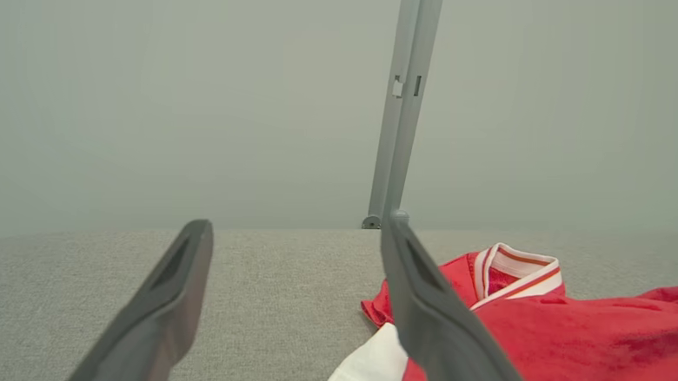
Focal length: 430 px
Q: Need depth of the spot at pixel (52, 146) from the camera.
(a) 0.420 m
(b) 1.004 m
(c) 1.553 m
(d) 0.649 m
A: (d)
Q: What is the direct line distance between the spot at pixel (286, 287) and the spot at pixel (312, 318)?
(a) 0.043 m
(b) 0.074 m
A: (a)
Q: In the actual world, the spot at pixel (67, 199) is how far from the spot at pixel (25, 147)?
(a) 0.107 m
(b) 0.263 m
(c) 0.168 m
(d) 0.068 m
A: (a)
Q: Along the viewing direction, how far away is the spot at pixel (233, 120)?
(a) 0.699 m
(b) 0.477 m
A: (a)
